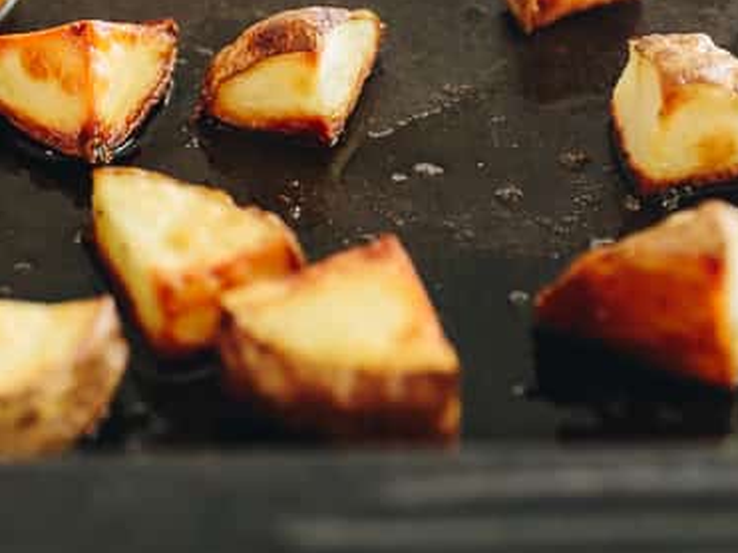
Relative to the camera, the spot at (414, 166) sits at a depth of 0.488 meters.
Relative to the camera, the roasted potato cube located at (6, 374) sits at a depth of 0.437 meters.
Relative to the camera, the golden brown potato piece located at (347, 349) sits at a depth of 0.436 meters.
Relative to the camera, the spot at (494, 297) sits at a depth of 0.468 meters.
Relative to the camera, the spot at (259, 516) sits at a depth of 0.401 meters.
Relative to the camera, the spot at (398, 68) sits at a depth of 0.503 meters.
